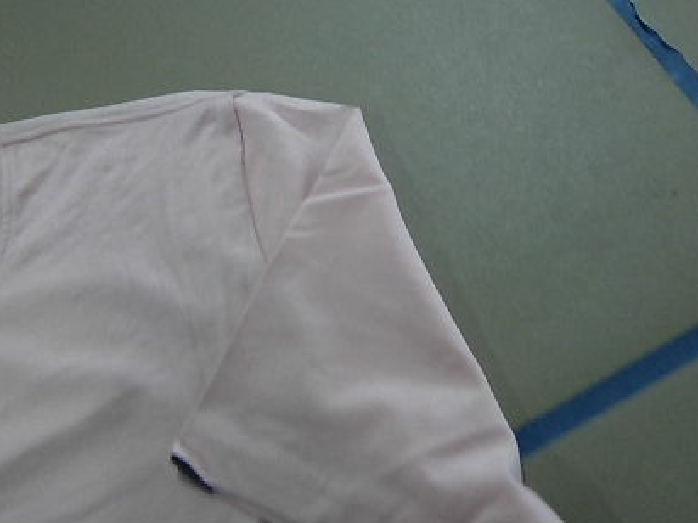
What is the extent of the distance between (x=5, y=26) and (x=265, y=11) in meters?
0.15

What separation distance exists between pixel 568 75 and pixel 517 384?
0.446 ft

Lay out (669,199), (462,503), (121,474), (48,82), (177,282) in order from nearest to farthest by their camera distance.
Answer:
1. (462,503)
2. (669,199)
3. (121,474)
4. (177,282)
5. (48,82)

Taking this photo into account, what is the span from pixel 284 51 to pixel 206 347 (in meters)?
0.15

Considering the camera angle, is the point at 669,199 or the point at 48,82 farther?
the point at 48,82

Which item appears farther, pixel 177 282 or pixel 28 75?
pixel 28 75

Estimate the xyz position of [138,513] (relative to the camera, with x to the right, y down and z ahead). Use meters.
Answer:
(-0.079, 0.095, 0.312)

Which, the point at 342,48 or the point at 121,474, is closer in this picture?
the point at 121,474

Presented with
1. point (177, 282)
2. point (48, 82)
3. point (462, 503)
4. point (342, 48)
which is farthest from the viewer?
point (48, 82)

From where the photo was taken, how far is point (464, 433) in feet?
0.91

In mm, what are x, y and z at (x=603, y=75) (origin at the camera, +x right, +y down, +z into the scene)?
(109, -79, 324)

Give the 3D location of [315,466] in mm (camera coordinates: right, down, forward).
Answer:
(-12, 74, 292)

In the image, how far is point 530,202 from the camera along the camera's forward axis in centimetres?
31.3

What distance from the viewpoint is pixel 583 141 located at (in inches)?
12.45

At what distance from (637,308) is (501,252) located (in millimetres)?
56

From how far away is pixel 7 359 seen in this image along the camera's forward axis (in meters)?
0.35

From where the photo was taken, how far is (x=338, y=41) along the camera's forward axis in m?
0.37

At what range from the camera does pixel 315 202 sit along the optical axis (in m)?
0.34

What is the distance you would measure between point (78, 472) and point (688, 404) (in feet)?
0.76

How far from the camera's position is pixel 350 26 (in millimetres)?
372

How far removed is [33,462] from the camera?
33.2 centimetres

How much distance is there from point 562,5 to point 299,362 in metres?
0.20

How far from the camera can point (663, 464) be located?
0.27 metres
